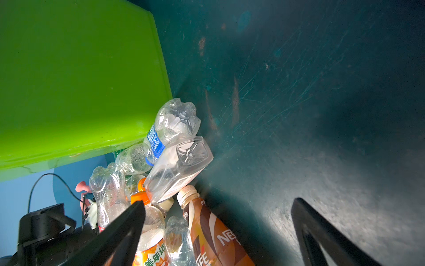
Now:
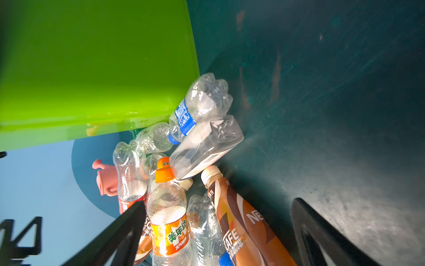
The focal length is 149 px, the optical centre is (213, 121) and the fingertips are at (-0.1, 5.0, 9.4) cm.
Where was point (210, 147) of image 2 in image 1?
[177, 173]
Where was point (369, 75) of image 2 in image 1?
[307, 102]
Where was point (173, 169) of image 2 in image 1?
[148, 193]
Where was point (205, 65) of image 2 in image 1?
[176, 87]
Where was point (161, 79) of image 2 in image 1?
[130, 105]
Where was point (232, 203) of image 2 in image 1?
[205, 224]
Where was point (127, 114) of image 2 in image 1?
[101, 142]
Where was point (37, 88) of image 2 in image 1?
out of view
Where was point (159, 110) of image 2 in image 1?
[132, 135]
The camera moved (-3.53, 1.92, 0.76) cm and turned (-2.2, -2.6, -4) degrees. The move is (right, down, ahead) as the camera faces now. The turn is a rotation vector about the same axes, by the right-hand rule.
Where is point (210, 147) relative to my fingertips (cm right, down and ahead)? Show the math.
Same point in image 1: (177, 173)
Lens distortion: small
Corrected for the turn = (177, 173) rotated by (2.2, 2.6, 4) degrees = (181, 164)
Shift in x = 181 - 210 = -29 px
Pixels from centre = 181 - 213 = -32 px
Depth = (focal length × move right - pixels from centre × move ahead) / shift = (149 × (-3.53) - (-32) × 0.76) / (-29) = (-525.97 - (-24.32)) / (-29) = -501.65 / (-29) = 17.3 cm
Right of the camera ≈ -0.3 cm
Down from the camera ≈ 2.8 cm
From the fingertips = (right, down, depth) - fingertips = (-0.3, 2.8, 17.3) - (-0.1, 5.0, 9.4) = (-0.2, -2.2, 7.9) cm
Would closing now pinch that exact spot? no
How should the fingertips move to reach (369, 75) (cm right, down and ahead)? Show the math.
Same point in image 1: (307, 102)
Lens distortion: small
Corrected for the turn = (307, 102) rotated by (2.2, 2.6, 4) degrees = (319, 103)
Shift in x = 319 - 369 = -50 px
Pixels from centre = 319 - 213 = 106 px
Depth = (focal length × move right - pixels from centre × move ahead) / shift = (149 × (-3.53) - 106 × 0.76) / (-50) = (-525.97 - 80.56) / (-50) = -606.53 / (-50) = 12.1 cm
Right of the camera ≈ 12.7 cm
Down from the camera ≈ -3.5 cm
From the fingertips = (right, down, depth) - fingertips = (12.7, -3.5, 12.1) - (-0.1, 5.0, 9.4) = (12.8, -8.5, 2.7) cm
Would closing now pinch that exact spot? no
